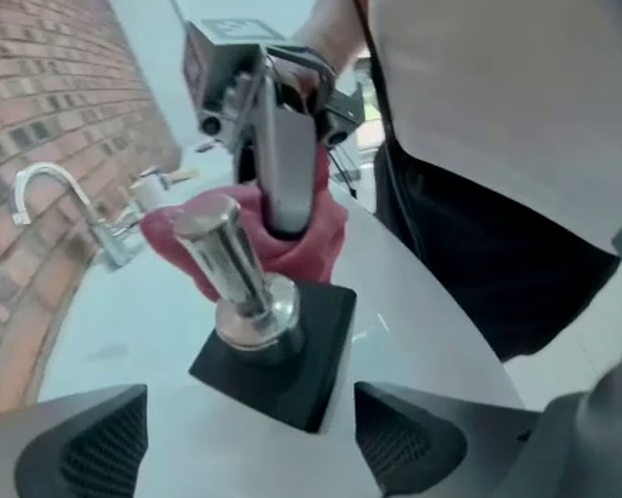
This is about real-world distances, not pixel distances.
Q: How far is point [266, 454] from point [193, 438]?
A: 7.9 cm.
Q: Estimate how far from the lens the tap is.
A: 31.2 cm.
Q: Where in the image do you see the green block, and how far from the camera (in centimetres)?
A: Green block not found.
